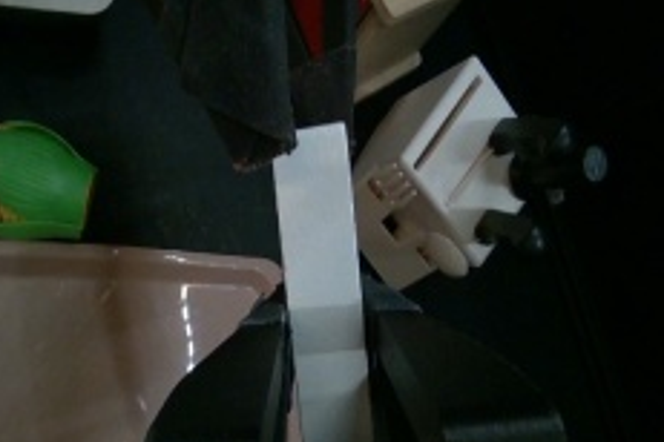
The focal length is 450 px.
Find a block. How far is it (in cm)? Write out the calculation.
Location: (323, 271)
Endpoints: (288, 293), (360, 286)
Apparent size = √((360 - 288)² + (293 - 286)²) = 72 px
True size ≈ 1.9 cm
Distance = focal length · true size / apparent size = 450 · 1.9 / 72 = 11.9 cm
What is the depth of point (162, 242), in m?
0.283
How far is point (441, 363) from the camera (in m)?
0.090
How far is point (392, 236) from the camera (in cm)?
32.2
